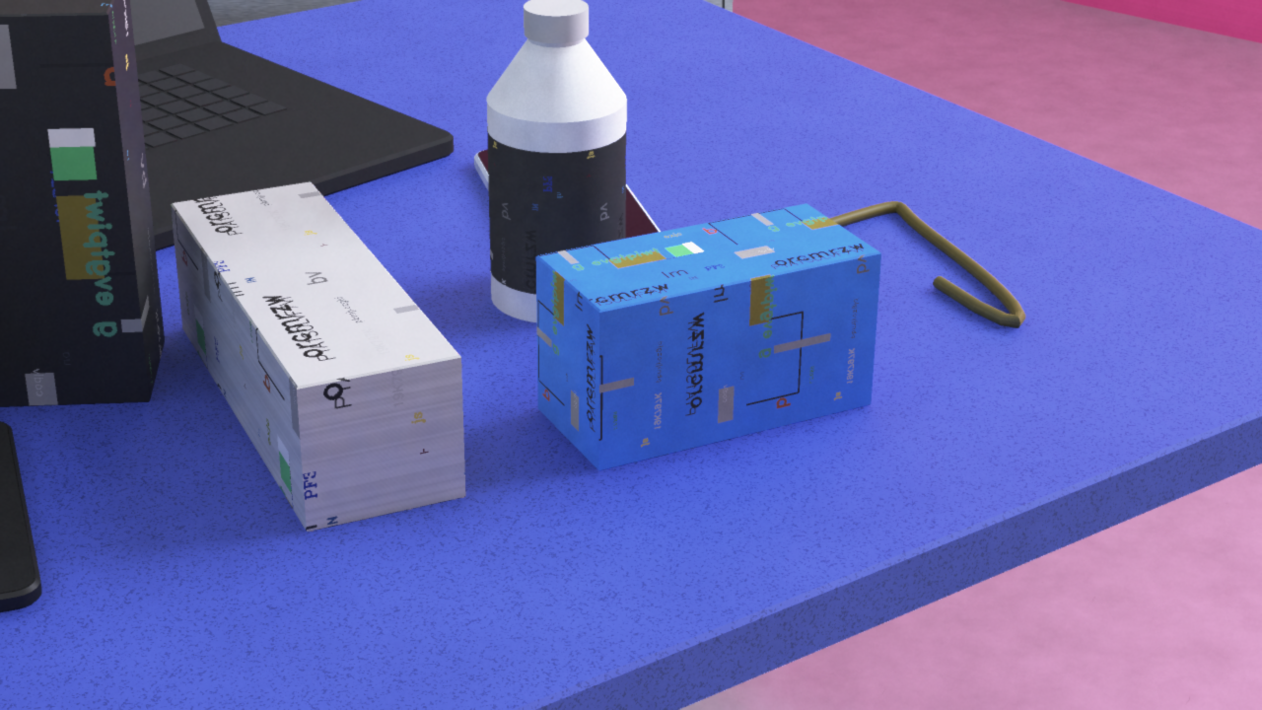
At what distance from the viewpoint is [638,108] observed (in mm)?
1258

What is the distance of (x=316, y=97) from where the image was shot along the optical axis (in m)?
1.236

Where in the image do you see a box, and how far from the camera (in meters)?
(319, 355), 0.811 meters

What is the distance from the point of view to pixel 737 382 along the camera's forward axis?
0.876 meters

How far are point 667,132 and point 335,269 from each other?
15.00 inches

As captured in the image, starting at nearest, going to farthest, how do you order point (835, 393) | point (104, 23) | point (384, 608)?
point (384, 608)
point (104, 23)
point (835, 393)

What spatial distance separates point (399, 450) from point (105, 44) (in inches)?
8.08

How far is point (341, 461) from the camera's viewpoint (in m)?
0.809

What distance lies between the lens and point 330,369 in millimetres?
801

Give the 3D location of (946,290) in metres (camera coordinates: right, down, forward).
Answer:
(0.155, -0.032, 1.017)

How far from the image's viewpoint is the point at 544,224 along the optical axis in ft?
3.166

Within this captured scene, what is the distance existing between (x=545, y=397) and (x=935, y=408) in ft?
0.568

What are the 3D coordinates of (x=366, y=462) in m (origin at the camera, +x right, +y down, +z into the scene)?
(-0.105, 0.043, 0.814)

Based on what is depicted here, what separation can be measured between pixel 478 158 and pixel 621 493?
365mm

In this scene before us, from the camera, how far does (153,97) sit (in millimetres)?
1230

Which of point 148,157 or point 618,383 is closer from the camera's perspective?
point 618,383

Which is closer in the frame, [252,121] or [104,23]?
[104,23]

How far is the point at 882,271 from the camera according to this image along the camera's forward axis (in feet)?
3.432
